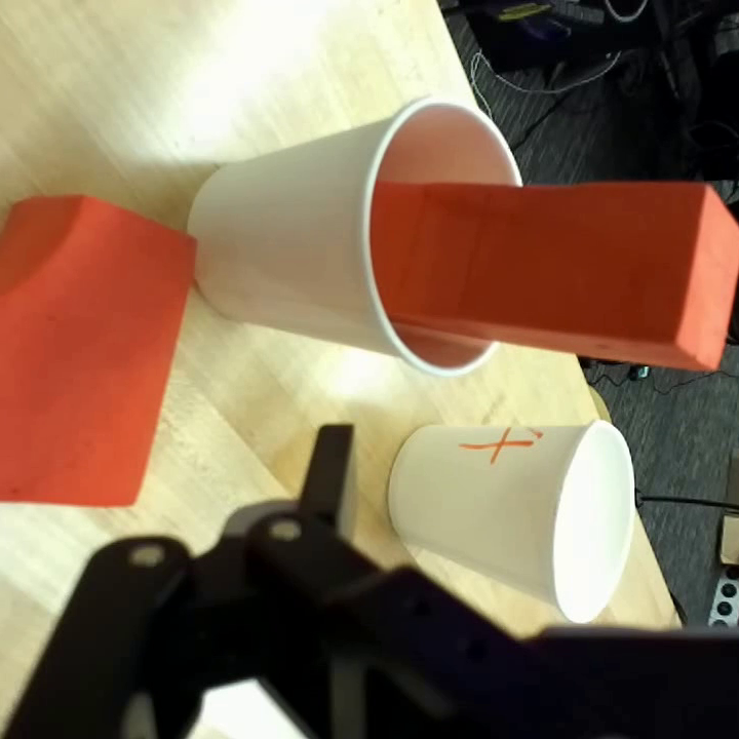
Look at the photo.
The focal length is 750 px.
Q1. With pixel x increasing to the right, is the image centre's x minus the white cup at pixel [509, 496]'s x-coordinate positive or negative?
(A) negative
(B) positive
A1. A

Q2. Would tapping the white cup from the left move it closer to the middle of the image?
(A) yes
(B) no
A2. B

